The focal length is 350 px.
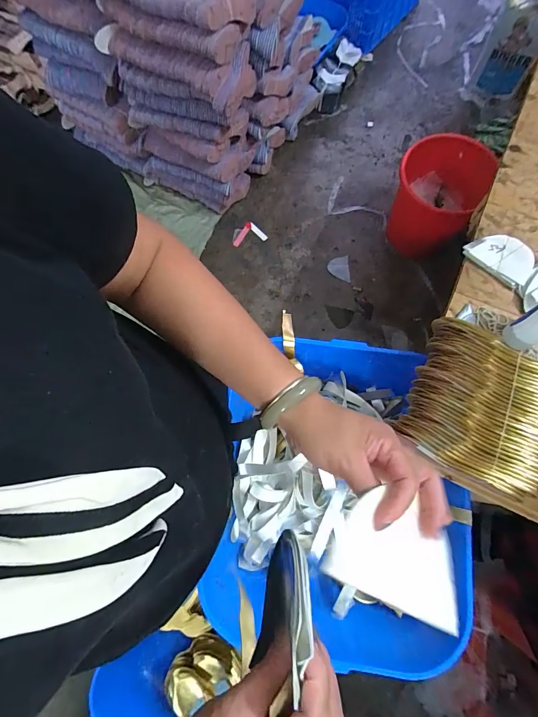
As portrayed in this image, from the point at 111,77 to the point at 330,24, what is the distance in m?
1.248

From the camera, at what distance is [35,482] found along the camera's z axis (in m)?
0.147

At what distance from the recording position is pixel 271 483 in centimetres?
78.1

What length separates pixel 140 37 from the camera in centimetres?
106.2

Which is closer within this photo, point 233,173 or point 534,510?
point 534,510

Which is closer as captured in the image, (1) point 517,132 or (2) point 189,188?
(1) point 517,132

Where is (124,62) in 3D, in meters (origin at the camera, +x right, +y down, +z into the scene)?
(-0.473, -0.968, 1.155)

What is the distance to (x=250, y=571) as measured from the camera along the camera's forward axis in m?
0.789

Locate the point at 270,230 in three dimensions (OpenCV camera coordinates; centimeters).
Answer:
(0.8, -58.2, 160.2)

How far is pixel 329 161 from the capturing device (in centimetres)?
170.1

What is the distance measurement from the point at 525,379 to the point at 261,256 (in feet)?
3.827

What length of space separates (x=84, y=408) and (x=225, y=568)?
68.4 centimetres

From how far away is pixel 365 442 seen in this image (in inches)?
11.31

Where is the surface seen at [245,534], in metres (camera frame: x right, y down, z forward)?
(-0.049, 0.368, 0.737)

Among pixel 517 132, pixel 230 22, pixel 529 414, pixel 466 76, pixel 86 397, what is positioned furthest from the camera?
pixel 466 76

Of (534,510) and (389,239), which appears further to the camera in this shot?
(389,239)

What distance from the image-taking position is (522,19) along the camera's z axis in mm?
1545

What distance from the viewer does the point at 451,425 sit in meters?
0.554

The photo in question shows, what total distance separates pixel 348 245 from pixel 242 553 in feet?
4.186

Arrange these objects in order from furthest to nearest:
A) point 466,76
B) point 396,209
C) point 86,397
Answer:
1. point 466,76
2. point 396,209
3. point 86,397

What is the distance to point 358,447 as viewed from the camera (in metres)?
0.286

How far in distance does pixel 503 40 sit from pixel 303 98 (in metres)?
0.962

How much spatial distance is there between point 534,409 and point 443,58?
2365 mm
